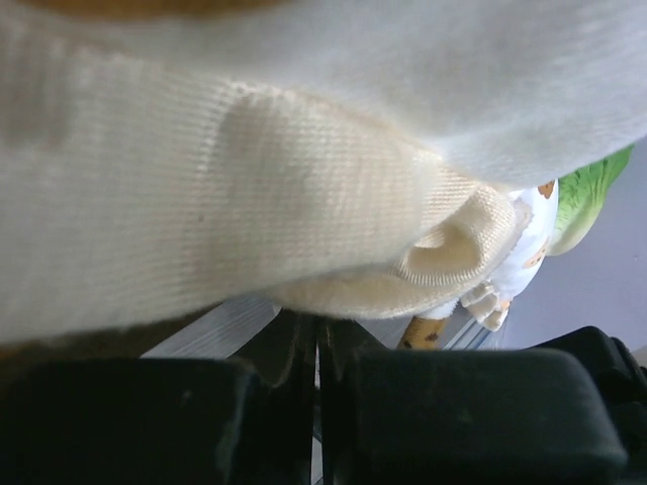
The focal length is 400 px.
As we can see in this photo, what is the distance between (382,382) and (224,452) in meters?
0.013

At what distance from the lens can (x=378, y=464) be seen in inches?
1.16

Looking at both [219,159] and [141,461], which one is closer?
[141,461]

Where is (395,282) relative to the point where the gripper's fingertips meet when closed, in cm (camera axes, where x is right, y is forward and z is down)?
(2.0, -5.7, -0.9)

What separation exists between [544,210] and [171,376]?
0.357m

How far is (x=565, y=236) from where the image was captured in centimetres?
46.0

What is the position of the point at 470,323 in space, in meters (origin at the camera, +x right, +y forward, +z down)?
(0.180, 0.487, 0.097)

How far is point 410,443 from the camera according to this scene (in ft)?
0.098

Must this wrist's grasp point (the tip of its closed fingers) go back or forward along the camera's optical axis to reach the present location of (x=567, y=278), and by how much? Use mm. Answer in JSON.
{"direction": "forward", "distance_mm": 389}

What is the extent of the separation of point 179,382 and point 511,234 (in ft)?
0.249

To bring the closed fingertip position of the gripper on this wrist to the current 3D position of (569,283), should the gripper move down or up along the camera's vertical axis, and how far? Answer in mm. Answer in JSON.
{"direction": "down", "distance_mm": 35}

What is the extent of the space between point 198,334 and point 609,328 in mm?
558

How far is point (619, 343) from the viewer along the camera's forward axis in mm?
152

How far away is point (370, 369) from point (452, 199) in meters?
0.050

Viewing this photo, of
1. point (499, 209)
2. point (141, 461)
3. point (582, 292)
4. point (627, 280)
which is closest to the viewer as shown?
point (141, 461)

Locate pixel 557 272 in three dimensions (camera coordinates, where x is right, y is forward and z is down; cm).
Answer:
(32.3, 54.5, 3.8)

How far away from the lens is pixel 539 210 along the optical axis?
0.323m

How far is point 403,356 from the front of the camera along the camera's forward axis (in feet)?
0.115

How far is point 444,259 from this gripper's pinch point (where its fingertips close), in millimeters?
71

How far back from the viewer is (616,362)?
0.453 ft

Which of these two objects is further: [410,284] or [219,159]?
[410,284]

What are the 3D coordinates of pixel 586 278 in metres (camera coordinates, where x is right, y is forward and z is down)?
(0.348, 0.522, 0.045)

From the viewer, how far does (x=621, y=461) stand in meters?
0.030

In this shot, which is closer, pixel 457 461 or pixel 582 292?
pixel 457 461

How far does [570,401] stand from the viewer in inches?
1.27

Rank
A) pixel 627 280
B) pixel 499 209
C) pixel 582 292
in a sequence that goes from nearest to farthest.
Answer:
pixel 499 209 → pixel 627 280 → pixel 582 292
